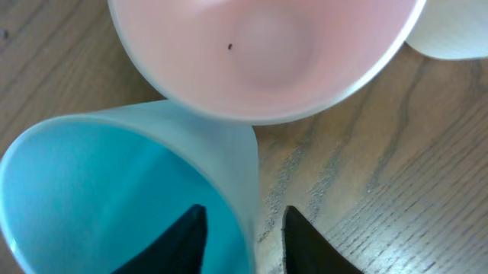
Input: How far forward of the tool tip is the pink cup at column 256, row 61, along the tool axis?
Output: 2.9 inches
